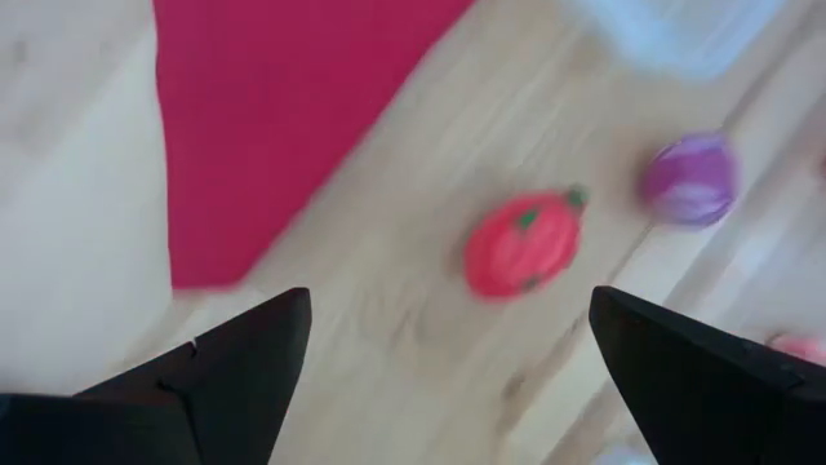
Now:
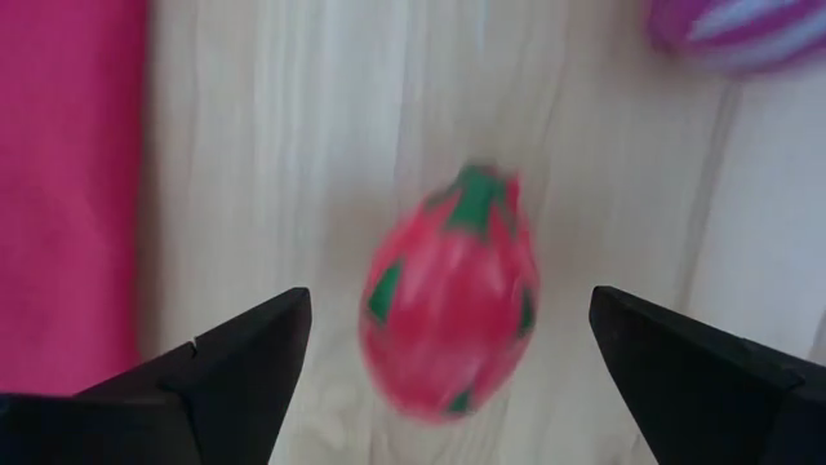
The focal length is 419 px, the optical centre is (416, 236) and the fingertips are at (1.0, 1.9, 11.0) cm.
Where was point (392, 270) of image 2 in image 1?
[535, 215]
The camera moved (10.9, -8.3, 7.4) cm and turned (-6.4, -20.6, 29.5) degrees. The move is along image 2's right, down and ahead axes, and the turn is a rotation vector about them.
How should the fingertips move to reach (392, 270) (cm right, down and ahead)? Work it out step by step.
Same point in image 1: (535, 215)
Lens distortion: small
Corrected for the turn = (535, 215) rotated by (6.4, 20.6, -29.5) degrees = (676, 50)
Parallax in x = 676 - 392 = 284 px
Pixels from centre = 676 - 416 = 260 px
Depth = (focal length · move right - pixels from centre · move ahead) / parallax = (419 · 10.9 - 260 · 7.4) / 284 = (4567.1 - 1924) / 284 = 2643.1 / 284 = 9.3 cm
Right of the camera = (x - centre x) · depth / focal length = (392 - 416) · 9.3 / 419 = -0.5 cm
Down from the camera = (y - centre y) · depth / focal length = (270 - 236) · 9.3 / 419 = 0.8 cm
From the fingertips = (right, down, depth) - fingertips = (-0.5, 0.8, 9.3) - (1.0, 1.9, 11.0) = (-1.5, -1.1, -1.7) cm
Between the fingers? maybe
